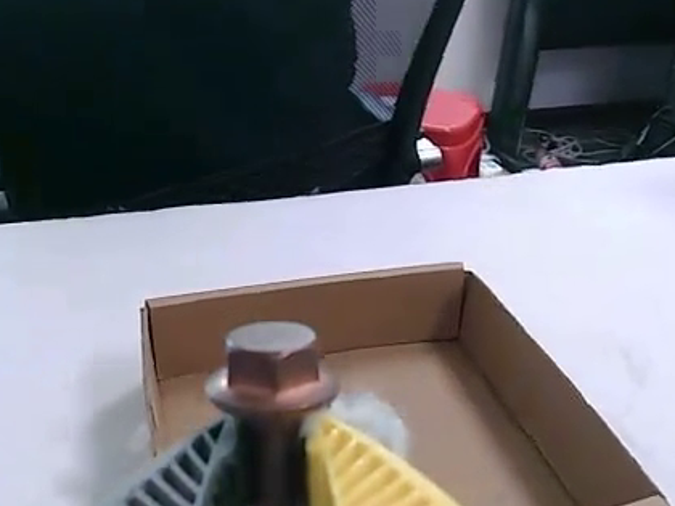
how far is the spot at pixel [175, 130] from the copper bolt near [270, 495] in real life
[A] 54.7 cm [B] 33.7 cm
[A] 54.7 cm
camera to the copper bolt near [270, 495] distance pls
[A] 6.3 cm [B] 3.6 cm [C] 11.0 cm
[C] 11.0 cm
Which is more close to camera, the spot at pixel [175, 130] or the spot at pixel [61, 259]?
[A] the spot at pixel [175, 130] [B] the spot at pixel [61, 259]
[B] the spot at pixel [61, 259]
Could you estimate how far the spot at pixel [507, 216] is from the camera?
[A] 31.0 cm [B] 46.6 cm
[B] 46.6 cm
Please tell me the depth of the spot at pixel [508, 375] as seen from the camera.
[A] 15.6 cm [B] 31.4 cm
[B] 31.4 cm
